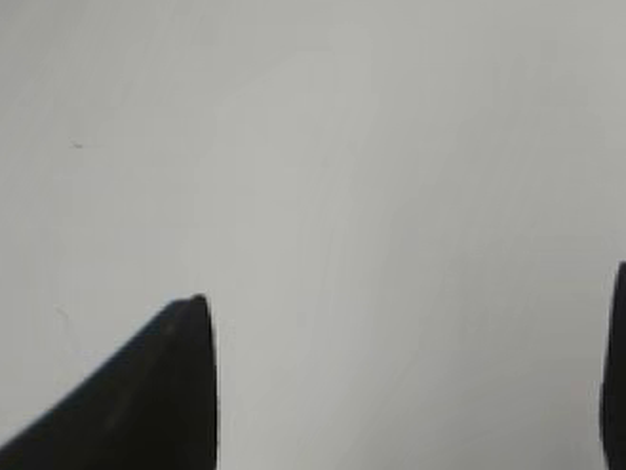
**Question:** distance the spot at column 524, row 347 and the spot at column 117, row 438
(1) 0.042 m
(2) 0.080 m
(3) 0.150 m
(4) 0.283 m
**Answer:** (4)

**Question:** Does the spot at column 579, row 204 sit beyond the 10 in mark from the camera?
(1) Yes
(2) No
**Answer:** (1)

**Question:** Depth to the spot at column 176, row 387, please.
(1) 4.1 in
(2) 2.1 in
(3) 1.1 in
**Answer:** (1)

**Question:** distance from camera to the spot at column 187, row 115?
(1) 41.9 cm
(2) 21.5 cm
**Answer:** (1)

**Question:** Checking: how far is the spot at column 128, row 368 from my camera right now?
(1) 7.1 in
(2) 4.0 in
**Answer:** (2)

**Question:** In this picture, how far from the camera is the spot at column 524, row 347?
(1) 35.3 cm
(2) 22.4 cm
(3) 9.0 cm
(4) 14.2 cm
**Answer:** (1)

